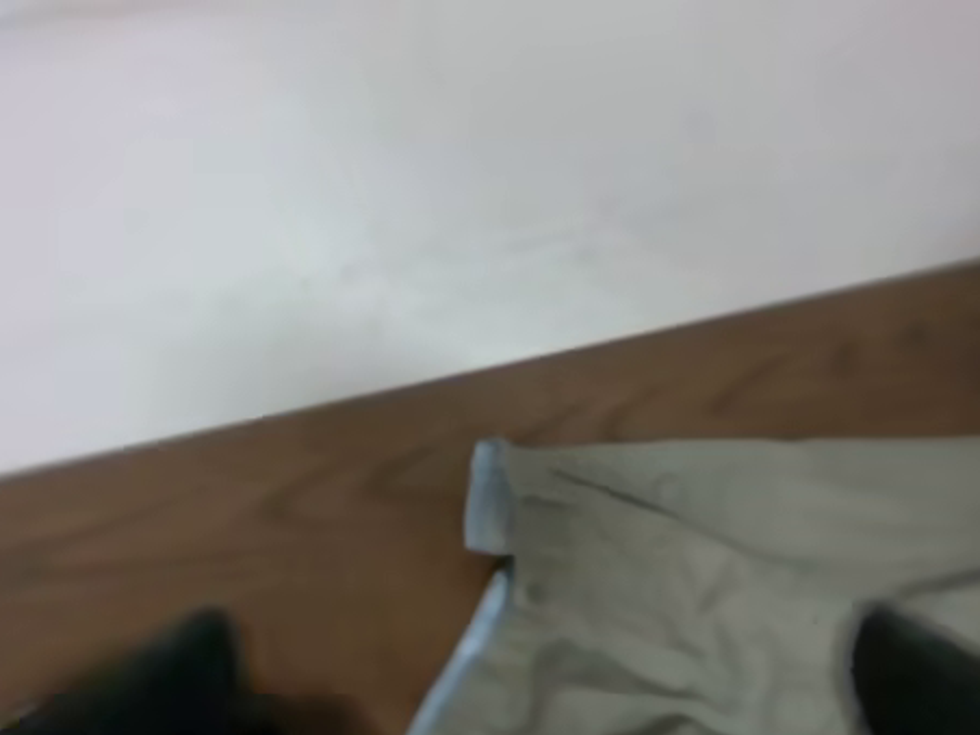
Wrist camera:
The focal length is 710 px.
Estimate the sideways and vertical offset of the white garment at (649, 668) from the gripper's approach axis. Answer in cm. Right by 7.5 centimetres / down by 32.9 centimetres
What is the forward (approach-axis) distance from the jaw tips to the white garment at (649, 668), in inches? 11.6 inches
